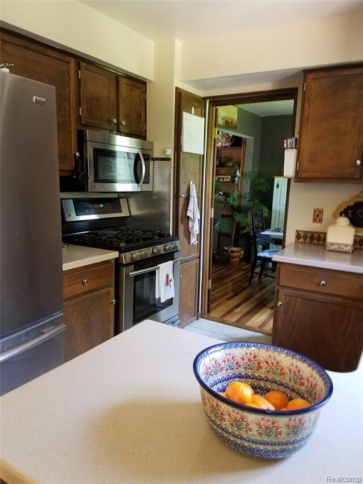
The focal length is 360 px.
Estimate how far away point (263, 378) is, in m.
0.70
